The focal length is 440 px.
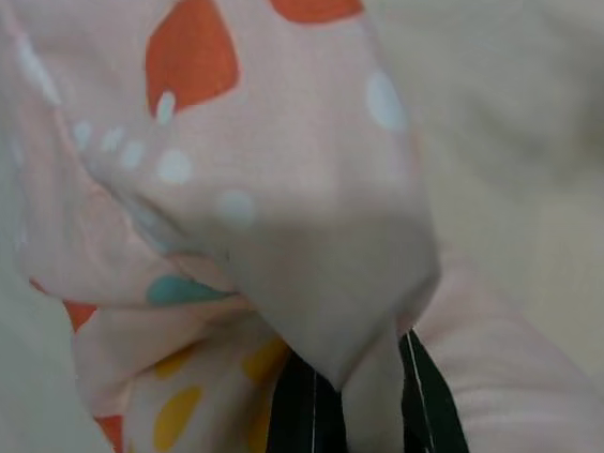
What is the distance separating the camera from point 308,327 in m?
0.071

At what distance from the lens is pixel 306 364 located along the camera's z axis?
7.2 cm

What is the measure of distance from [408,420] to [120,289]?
81mm

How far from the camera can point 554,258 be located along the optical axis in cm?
29.7

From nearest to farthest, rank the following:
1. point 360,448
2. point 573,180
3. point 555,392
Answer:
point 360,448 → point 555,392 → point 573,180

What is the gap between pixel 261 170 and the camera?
0.070 meters

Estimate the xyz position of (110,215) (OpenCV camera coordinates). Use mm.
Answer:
(-47, -3, 108)

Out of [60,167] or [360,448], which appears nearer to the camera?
[360,448]

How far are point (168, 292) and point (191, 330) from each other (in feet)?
0.037

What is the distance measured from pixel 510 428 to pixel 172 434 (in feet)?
0.252

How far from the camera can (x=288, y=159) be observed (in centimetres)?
6.9

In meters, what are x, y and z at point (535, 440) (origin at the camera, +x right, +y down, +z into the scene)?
(0.047, 0.043, 0.086)

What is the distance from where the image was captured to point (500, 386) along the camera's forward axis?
0.311ft

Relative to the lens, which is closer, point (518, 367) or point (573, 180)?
point (518, 367)

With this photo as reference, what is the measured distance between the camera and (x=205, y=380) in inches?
4.14

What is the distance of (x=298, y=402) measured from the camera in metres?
0.068

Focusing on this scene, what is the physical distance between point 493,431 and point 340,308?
0.155 ft

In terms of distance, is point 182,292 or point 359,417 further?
point 182,292

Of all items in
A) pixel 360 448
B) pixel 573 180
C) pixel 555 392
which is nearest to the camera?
pixel 360 448

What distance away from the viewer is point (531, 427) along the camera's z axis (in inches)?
3.44

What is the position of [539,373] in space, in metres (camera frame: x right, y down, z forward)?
(0.057, 0.035, 0.101)

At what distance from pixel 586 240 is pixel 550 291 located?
0.142 ft
